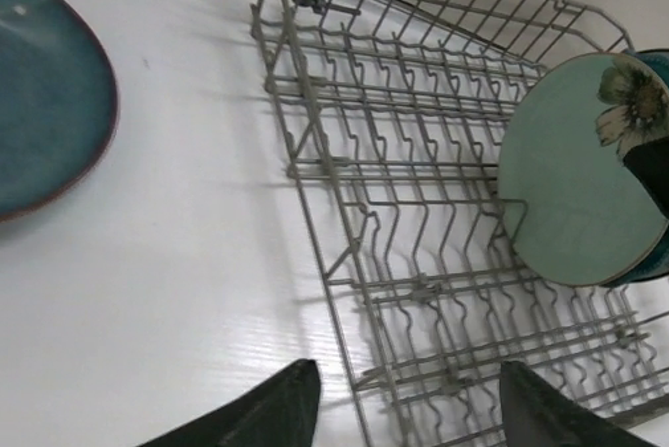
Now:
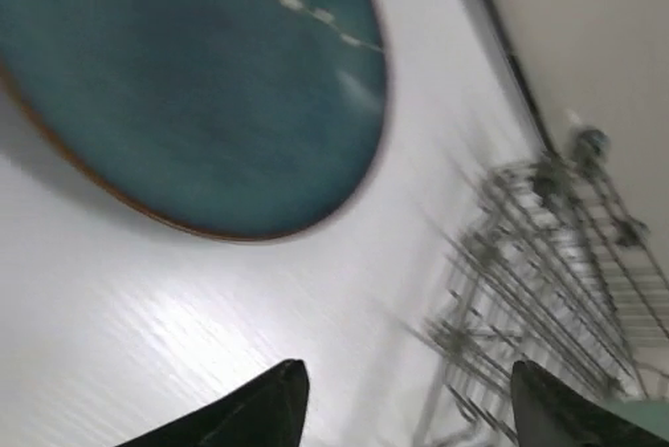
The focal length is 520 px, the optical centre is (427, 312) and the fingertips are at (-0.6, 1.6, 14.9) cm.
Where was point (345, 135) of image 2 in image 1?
[73, 81]
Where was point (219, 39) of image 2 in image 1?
out of view
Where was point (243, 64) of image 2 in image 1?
out of view
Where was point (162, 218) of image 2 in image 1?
out of view
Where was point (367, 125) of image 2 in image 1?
[88, 59]
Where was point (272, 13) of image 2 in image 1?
out of view
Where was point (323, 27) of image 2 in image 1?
out of view
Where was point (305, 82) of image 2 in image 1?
[14, 69]
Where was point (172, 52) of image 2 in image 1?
out of view
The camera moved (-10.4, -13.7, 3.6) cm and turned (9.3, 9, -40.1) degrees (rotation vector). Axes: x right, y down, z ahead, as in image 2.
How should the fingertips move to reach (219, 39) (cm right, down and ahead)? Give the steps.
In image 1: out of view, so can't triangulate
Depth ~ 27.7 cm
Right of the camera ~ -11.3 cm
Down from the camera ~ -14.7 cm
From the fingertips = (right, down, depth) - fingertips = (-11.3, -14.7, 27.7) - (-0.6, 1.6, 14.9) = (-10.7, -16.3, 12.8) cm
Between the fingers? no
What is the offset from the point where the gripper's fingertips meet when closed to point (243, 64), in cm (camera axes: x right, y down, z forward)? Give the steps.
In image 1: out of view, so can't triangulate
Depth ~ 28.7 cm
Right of the camera ~ -10.3 cm
Down from the camera ~ -13.8 cm
From the fingertips = (right, down, depth) - fingertips = (-10.3, -13.8, 28.7) - (-0.6, 1.6, 14.9) = (-9.7, -15.4, 13.8) cm
Between the fingers? no
